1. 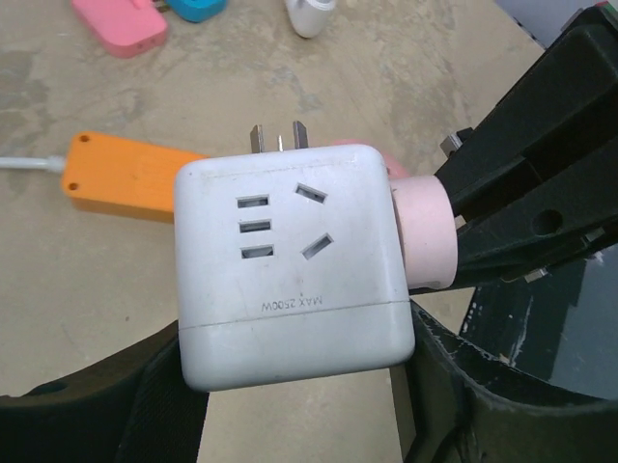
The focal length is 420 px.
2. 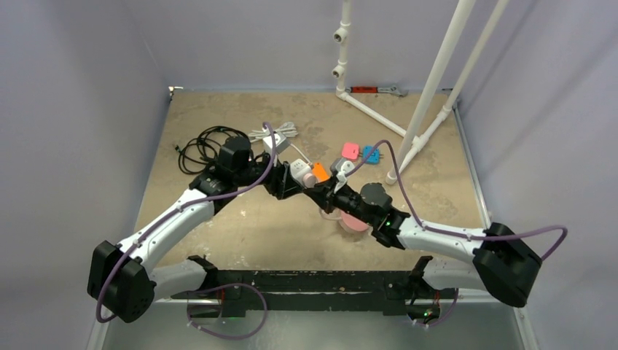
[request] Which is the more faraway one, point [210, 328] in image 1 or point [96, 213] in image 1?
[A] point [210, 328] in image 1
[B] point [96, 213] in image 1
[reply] B
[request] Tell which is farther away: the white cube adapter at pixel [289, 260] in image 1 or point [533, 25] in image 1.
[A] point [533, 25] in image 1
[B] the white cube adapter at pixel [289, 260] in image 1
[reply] A
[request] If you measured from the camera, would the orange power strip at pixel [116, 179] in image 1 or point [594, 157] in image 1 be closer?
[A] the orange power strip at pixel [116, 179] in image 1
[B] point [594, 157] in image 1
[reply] B
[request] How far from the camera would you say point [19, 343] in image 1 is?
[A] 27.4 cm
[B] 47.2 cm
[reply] A
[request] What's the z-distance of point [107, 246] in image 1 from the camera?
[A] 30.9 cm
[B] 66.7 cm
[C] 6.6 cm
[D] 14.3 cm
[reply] A
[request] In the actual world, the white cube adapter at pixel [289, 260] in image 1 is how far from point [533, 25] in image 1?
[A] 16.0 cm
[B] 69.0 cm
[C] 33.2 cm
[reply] B
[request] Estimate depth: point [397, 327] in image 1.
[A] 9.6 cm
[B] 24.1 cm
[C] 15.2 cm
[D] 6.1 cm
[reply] A
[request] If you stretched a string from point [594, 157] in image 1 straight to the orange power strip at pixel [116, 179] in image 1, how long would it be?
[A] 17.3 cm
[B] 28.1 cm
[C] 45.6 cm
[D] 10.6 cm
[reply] B
